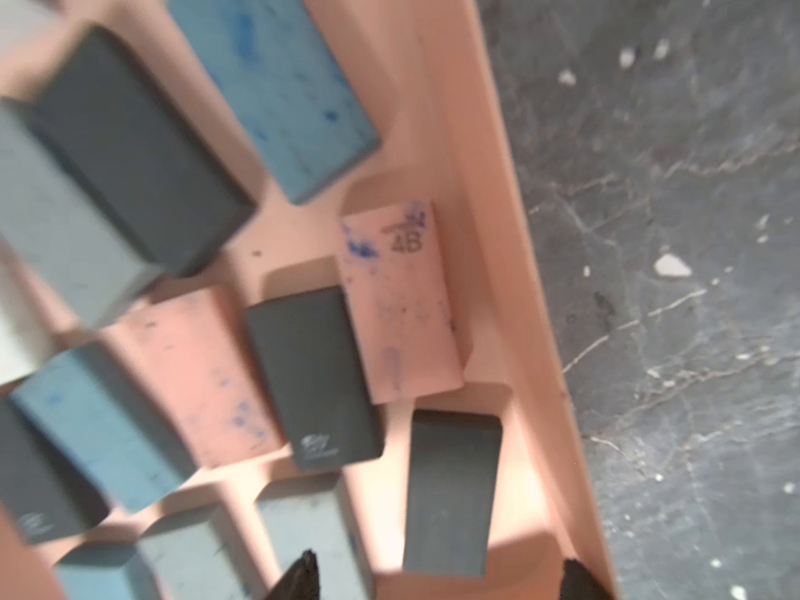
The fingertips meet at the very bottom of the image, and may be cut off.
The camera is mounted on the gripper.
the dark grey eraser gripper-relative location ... right 0.001 m / up 0.000 m / forward 0.025 m
